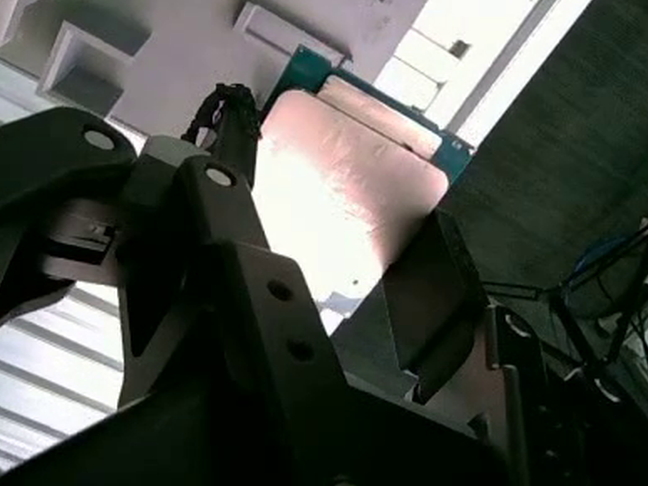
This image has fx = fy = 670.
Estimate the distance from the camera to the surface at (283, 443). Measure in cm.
about 6.8 cm
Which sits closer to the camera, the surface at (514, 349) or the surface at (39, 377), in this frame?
the surface at (514, 349)
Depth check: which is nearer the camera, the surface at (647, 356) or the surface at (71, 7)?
the surface at (71, 7)
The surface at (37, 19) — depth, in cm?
about 31.2 cm
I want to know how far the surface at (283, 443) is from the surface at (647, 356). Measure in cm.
about 134.7 cm
